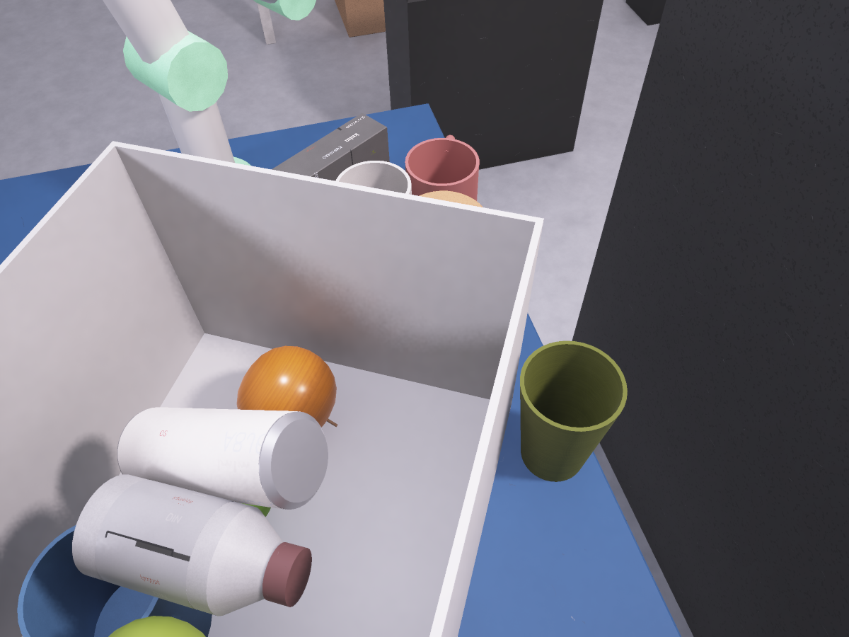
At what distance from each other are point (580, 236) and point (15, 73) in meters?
2.05

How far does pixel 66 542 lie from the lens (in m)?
0.41

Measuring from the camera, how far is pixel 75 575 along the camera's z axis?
1.401ft

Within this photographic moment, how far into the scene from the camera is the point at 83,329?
0.46 meters

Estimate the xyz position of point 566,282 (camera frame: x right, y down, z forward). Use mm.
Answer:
(364, -92, 1678)

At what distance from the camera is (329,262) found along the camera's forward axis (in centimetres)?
48.4

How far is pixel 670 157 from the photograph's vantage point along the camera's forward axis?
90.4 cm

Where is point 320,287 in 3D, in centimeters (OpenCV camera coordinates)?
(-8.2, -2.5, 51.0)

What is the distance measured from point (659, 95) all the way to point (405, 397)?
600 millimetres

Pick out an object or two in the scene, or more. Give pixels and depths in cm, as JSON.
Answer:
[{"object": "bottle", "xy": [187, 547], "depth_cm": 33.3}]

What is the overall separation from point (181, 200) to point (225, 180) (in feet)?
0.17

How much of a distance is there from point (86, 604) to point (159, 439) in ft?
0.51

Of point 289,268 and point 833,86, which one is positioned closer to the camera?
point 289,268

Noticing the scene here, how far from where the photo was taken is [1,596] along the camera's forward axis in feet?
1.42

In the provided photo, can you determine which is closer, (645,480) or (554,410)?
(554,410)

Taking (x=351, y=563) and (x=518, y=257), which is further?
(x=351, y=563)

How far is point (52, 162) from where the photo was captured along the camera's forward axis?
201.0cm

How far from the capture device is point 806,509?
79.0 centimetres
